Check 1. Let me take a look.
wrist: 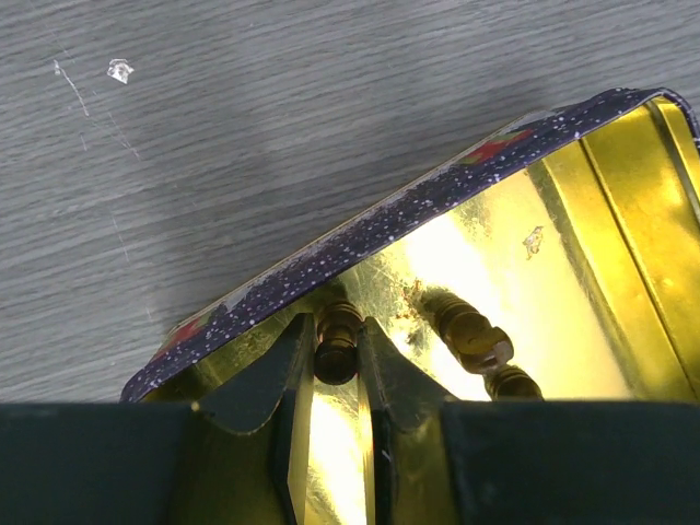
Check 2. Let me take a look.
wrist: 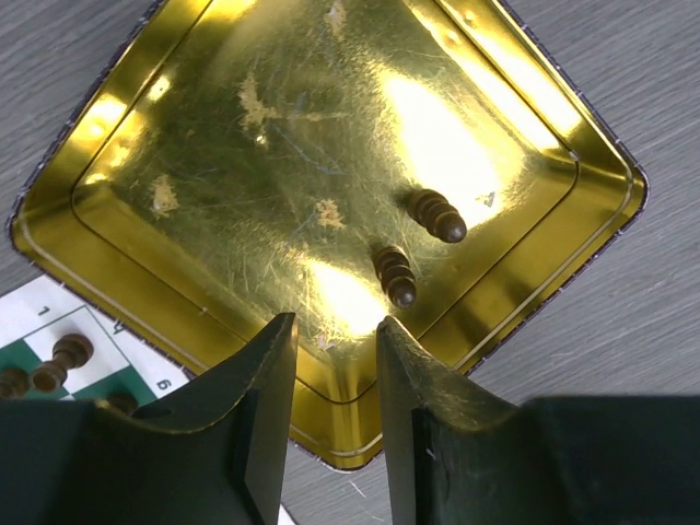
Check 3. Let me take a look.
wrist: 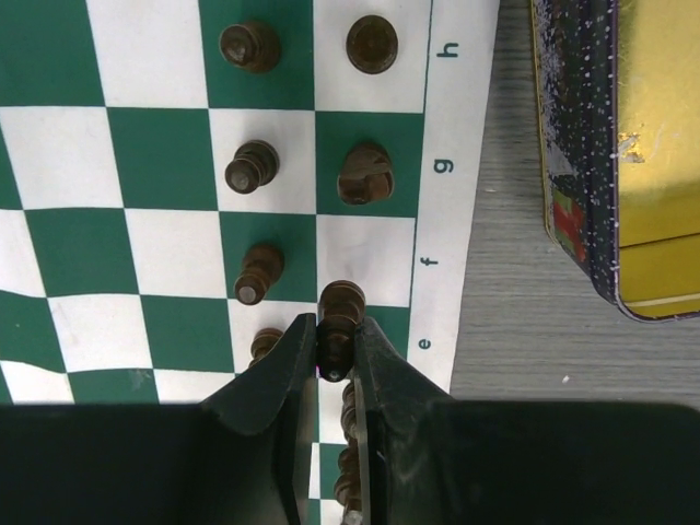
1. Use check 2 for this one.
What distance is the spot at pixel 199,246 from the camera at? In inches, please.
The spot at pixel 199,246 sits 8.5 inches from the camera.
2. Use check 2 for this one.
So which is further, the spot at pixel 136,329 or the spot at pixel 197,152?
In terms of distance to the camera, between the spot at pixel 136,329 and the spot at pixel 197,152 the larger belongs to the spot at pixel 197,152.
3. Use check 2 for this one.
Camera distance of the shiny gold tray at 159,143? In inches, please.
Measured from the camera, the shiny gold tray at 159,143 is 7.9 inches away.
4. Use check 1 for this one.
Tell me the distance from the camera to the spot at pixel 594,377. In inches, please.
The spot at pixel 594,377 lies at roughly 7.4 inches from the camera.
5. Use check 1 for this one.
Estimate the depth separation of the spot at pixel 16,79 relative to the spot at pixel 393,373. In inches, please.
The front-to-back separation from the spot at pixel 393,373 back to the spot at pixel 16,79 is 2.3 inches.
